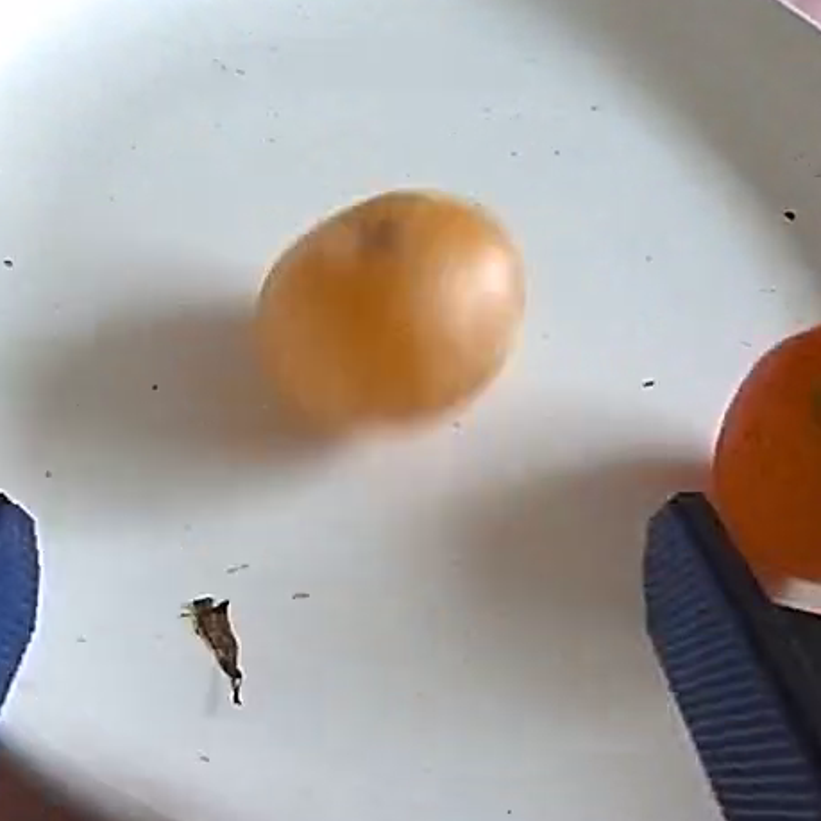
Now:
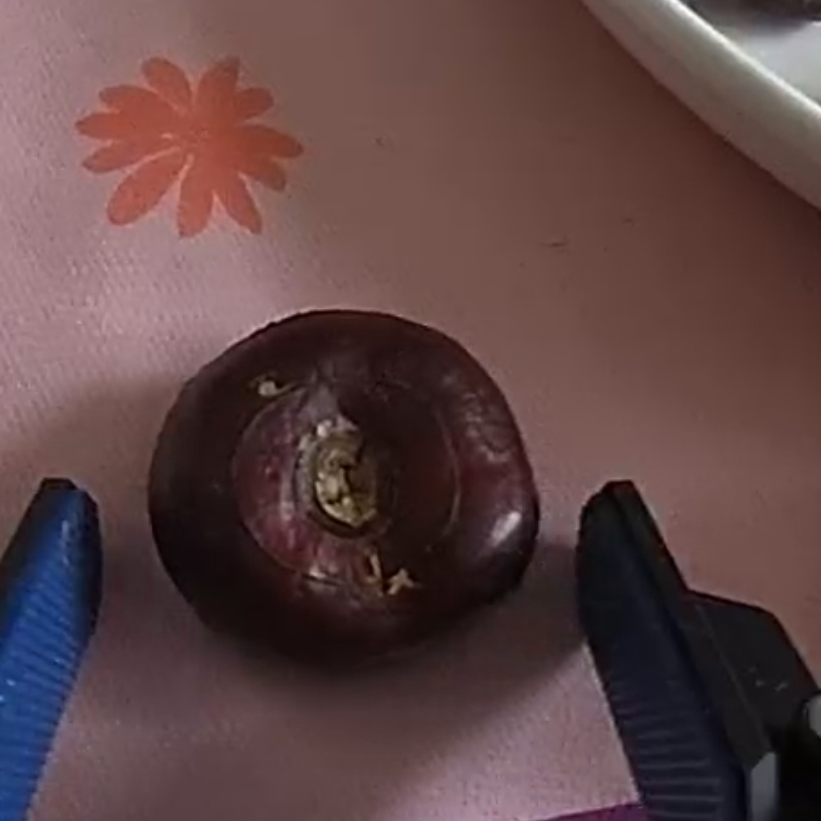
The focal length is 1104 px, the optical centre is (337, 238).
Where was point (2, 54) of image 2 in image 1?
out of view
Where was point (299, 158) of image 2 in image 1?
out of view
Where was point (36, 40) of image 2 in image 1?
out of view
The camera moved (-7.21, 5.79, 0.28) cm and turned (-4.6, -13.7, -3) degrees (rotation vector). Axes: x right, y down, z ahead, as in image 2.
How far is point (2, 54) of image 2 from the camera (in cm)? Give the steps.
Match in image 1: out of view, so can't triangulate
Estimated depth ≈ 17.2 cm
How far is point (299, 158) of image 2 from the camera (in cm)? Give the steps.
Match in image 1: out of view, so can't triangulate
Estimated depth ≈ 16.1 cm
